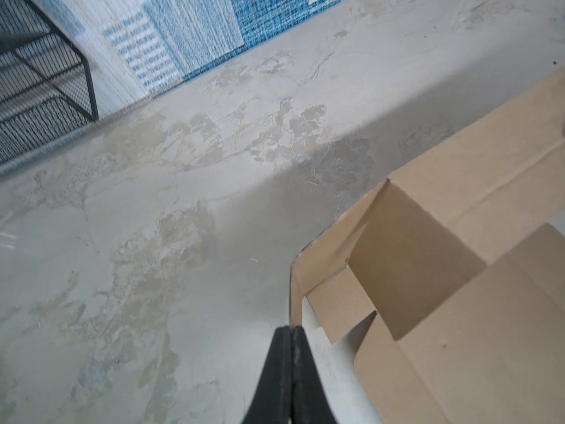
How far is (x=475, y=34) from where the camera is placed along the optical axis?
13.46 inches

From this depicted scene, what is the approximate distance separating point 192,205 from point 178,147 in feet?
0.34

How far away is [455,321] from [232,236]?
0.24 m

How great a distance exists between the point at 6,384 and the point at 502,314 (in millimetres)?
525

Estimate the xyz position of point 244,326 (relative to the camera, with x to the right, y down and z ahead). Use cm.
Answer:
(-4.0, 11.3, 25.7)

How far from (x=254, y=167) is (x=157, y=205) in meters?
0.14

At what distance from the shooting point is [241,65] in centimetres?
41.0

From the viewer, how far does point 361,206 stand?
13.1 cm

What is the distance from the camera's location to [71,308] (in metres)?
0.30

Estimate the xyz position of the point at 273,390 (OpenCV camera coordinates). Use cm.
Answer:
(-0.2, 4.4, 6.4)

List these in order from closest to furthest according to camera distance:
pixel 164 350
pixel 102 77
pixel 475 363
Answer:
pixel 475 363 → pixel 164 350 → pixel 102 77

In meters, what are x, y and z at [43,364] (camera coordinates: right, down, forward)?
(-0.274, 0.163, 0.284)

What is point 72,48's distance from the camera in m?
0.33

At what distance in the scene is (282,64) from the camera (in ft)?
1.29

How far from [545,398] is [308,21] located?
0.55m

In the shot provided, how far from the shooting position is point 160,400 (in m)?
0.25

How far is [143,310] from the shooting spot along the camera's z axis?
0.28 meters

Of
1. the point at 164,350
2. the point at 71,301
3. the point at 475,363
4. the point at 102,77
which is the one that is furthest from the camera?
the point at 102,77

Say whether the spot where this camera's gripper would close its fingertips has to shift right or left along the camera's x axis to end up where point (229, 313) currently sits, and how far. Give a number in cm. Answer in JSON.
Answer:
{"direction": "left", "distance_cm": 6.0}

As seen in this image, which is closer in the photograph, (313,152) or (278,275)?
(278,275)

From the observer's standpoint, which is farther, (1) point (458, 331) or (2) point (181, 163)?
(2) point (181, 163)

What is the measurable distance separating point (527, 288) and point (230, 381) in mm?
290

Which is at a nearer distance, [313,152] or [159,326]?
[159,326]

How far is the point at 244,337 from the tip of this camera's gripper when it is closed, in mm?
179

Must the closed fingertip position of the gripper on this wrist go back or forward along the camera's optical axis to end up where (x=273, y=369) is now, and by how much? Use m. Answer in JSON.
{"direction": "back", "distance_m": 0.024}

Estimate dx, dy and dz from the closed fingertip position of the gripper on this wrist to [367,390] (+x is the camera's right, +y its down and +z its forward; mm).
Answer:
(75, 101, 119)

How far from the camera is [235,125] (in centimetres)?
36.3
